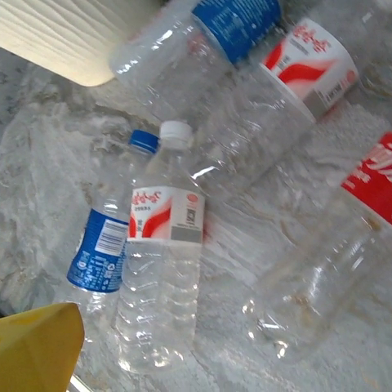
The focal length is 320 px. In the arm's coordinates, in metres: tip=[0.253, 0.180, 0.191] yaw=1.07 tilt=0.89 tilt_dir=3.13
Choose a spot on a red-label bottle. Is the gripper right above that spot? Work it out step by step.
Red-label bottle: at (358, 237)
Spot straight below the gripper: (359, 304)
Error right in the picture ≈ 0.006 m
Error up in the picture ≈ 0.049 m
Picture right, in the arm's axes = (cos(yaw), sin(yaw)) = (cos(1.07), sin(1.07)) = (0.480, 0.877)
Picture up, in the arm's axes = (-sin(yaw), cos(yaw)) = (-0.877, 0.480)
Move = error right × picture right + error up × picture up = 0.006 × (0.480, 0.877) + 0.049 × (-0.877, 0.480) = (-0.040, 0.029) m
New position = tip + move = (0.253, 0.180) + (-0.040, 0.029) = (0.213, 0.209) m
Distance to move = √((-0.040)² + 0.029²) = 0.049 m
Lined up (within 0.02 m)? 0.049 ≥ 0.02, so no
